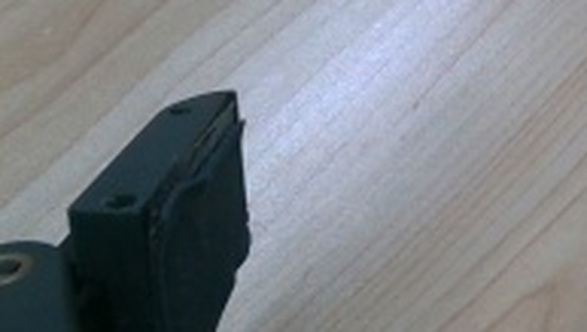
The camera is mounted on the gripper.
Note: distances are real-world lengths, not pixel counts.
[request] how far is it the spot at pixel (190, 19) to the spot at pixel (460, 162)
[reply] 3.0 in
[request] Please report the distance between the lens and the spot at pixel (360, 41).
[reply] 6.7 in
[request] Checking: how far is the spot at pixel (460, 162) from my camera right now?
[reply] 6.2 in
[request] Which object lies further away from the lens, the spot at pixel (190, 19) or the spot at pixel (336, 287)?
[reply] The spot at pixel (190, 19)
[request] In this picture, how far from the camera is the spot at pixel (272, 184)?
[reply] 6.1 in
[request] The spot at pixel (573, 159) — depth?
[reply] 6.2 in
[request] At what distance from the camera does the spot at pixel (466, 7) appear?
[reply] 6.9 in
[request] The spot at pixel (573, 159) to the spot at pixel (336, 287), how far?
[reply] 2.7 in
